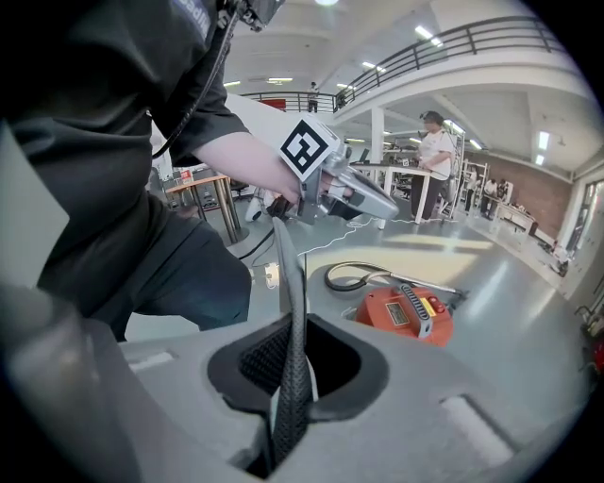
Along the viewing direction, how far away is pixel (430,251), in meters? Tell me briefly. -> In this image, the depth of pixel (430,251) is roughly 1.173m.
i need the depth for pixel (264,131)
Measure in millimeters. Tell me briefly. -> The estimated depth of pixel (264,131) from the camera is 3159mm.
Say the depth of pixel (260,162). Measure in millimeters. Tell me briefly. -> The depth of pixel (260,162) is 208mm.
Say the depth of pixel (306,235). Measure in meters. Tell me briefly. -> Pixel (306,235) sits 1.625m from the camera.
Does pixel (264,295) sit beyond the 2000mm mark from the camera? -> nope
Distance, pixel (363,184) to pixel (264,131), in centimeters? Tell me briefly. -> From pixel (363,184) to pixel (264,131) it is 432.0cm.
